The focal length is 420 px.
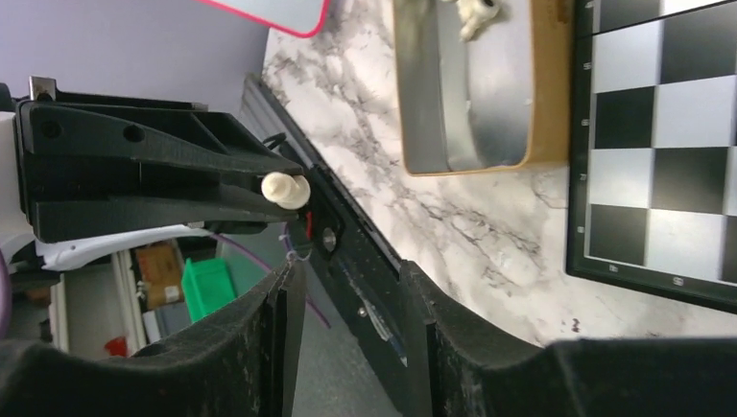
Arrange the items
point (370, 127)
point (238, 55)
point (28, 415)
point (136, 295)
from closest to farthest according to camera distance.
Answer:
point (28, 415) → point (370, 127) → point (238, 55) → point (136, 295)

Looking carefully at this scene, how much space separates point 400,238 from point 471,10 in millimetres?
215

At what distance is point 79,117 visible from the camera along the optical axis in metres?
0.188

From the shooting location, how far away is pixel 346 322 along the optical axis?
0.522 metres

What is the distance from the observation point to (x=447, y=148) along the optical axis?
1.148 feet

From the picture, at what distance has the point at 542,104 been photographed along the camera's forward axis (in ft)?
0.766

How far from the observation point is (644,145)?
0.712ft

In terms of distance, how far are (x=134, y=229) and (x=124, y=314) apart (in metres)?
2.428

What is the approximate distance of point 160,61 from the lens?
65.2cm

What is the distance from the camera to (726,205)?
0.627 feet

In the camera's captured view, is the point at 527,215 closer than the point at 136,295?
Yes

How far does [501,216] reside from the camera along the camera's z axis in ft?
1.040

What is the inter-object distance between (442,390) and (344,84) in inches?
17.65

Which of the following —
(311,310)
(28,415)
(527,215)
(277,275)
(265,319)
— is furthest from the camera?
(311,310)

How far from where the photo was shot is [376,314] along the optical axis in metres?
0.466

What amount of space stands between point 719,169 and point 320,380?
0.545 m

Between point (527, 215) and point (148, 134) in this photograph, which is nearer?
point (148, 134)

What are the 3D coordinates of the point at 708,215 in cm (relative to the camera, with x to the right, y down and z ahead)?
(16.2, 0.3, 19.7)

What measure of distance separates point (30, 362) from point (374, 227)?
0.430 meters

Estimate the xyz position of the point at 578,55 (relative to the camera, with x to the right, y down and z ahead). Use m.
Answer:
(0.121, -0.089, 0.241)

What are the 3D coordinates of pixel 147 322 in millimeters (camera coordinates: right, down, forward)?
(-1132, 585, 2107)

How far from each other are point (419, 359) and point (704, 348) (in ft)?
0.222

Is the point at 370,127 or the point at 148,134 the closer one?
the point at 148,134
